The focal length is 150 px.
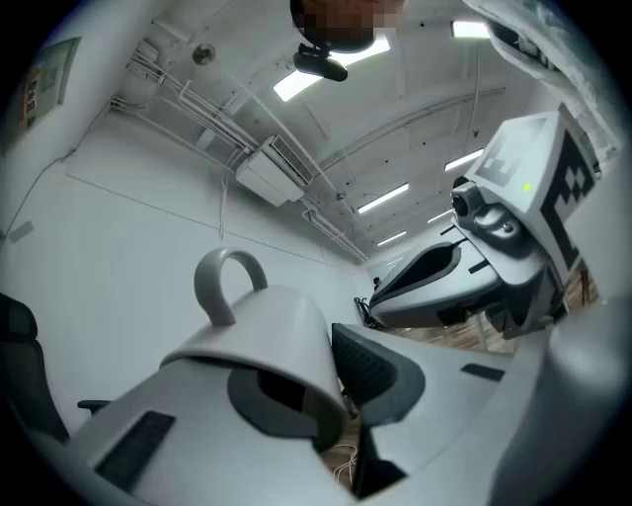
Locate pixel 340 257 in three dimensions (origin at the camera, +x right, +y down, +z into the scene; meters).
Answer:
(0.703, 0.119, 4.880)

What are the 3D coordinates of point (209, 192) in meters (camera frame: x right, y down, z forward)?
(-1.439, -0.816, 1.638)

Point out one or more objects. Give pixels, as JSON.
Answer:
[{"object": "cup", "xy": [260, 331]}]

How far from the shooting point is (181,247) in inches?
42.69

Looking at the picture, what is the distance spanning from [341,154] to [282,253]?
6.607ft

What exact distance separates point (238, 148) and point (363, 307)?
4.67 meters

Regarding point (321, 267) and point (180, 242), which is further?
point (321, 267)

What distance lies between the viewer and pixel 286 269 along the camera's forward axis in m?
2.32

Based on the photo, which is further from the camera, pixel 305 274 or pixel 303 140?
pixel 305 274

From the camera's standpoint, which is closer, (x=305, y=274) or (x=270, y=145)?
(x=270, y=145)

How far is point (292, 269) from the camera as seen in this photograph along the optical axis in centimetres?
245.3

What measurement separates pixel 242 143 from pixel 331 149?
1432 mm

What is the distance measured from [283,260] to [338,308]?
1632 mm

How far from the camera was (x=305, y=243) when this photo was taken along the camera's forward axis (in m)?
3.31

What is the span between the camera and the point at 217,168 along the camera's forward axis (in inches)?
75.65

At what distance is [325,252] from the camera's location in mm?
4032

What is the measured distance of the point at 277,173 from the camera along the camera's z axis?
1854mm

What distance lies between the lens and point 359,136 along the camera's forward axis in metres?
2.11
